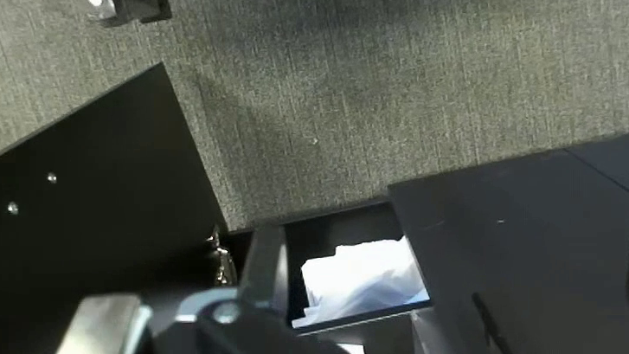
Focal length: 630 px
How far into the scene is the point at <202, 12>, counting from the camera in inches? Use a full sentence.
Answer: The camera is separated from the point at <202, 12> by 45.3 inches.
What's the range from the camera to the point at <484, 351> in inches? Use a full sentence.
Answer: The distance from the camera to the point at <484, 351> is 24.0 inches.
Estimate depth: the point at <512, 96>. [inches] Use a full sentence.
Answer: The range from the camera to the point at <512, 96> is 47.1 inches.
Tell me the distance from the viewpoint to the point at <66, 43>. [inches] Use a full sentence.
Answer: The point at <66, 43> has a depth from the camera of 45.7 inches.
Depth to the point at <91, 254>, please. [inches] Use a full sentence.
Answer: Measured from the camera, the point at <91, 254> is 24.0 inches away.
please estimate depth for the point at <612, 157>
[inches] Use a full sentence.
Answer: The point at <612, 157> has a depth from the camera of 42.6 inches.
